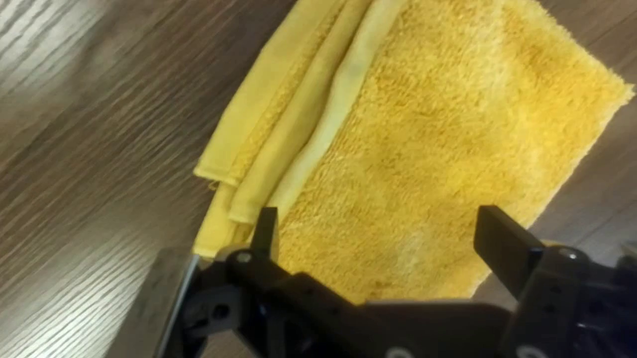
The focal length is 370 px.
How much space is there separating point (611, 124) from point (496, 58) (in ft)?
0.35

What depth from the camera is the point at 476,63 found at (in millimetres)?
161

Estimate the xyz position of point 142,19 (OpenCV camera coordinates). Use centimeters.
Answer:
(-7.1, -6.4, 14.6)

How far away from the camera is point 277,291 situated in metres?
0.09

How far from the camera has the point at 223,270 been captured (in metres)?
0.11

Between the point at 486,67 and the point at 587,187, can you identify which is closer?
the point at 486,67

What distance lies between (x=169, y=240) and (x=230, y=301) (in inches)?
3.84

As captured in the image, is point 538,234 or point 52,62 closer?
point 52,62

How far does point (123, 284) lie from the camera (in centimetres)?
19.4

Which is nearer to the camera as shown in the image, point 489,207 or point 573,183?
point 489,207

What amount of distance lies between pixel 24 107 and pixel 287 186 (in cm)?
11.3

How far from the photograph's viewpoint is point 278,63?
6.04 inches

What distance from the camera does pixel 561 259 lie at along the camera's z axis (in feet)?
0.35

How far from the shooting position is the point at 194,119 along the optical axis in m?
0.17

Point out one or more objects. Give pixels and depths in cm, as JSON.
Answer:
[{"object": "folded yellow cloth", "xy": [423, 124], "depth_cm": 17.2}]

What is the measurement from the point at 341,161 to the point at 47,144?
12.9 cm

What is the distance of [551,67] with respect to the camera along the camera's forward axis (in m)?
0.17

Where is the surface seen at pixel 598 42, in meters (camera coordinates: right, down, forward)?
(0.145, -0.072, 0.190)
